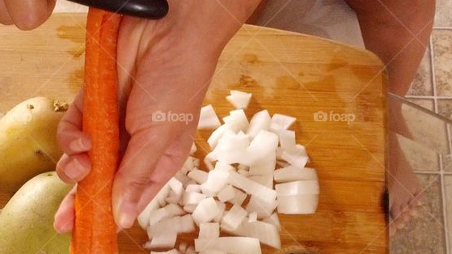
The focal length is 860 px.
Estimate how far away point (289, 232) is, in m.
0.611
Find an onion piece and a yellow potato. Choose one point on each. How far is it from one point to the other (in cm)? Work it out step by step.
Onion piece: at (230, 245), depth ≈ 60.0 cm
Yellow potato: at (31, 239), depth ≈ 56.9 cm
Gap in the image plane ≈ 13.5 cm
Depth gap = 60.0 - 56.9 = 3.1 cm
Distance = √(gap in the image plane² + depth gap²) = √(13.5² + 3.1²) = 13.9 cm
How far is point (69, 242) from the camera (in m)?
0.573
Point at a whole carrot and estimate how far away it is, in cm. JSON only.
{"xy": [102, 134], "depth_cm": 54.5}
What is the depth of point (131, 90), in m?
0.571
